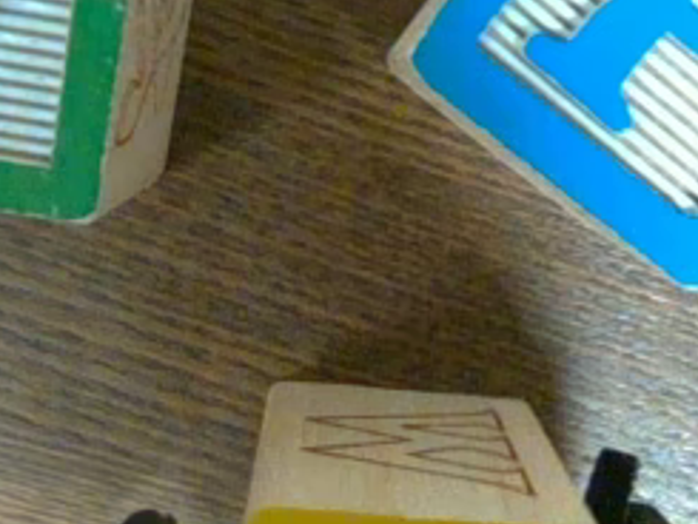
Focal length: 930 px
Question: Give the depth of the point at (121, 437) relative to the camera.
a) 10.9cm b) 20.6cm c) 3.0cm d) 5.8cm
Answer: a) 10.9cm

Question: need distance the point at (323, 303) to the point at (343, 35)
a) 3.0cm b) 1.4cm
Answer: a) 3.0cm

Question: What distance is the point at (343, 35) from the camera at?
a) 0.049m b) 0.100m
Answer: b) 0.100m

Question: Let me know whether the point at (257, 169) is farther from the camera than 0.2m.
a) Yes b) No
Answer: b) No

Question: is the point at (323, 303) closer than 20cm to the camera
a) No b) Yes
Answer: b) Yes

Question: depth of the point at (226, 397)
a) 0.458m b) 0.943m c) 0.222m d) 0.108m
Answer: d) 0.108m

